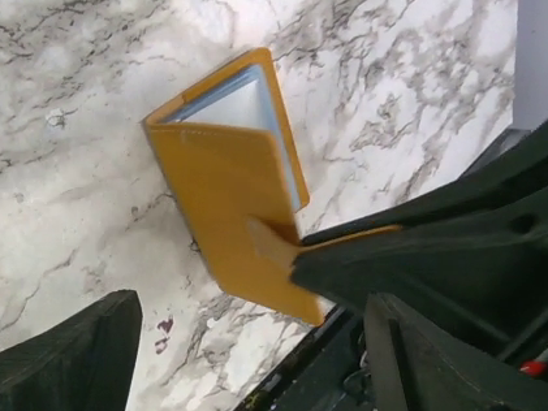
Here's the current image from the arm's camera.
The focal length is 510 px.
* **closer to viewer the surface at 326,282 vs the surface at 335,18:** surface at 326,282
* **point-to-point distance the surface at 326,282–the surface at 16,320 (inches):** 5
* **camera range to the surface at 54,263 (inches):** 9
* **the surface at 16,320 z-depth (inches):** 8
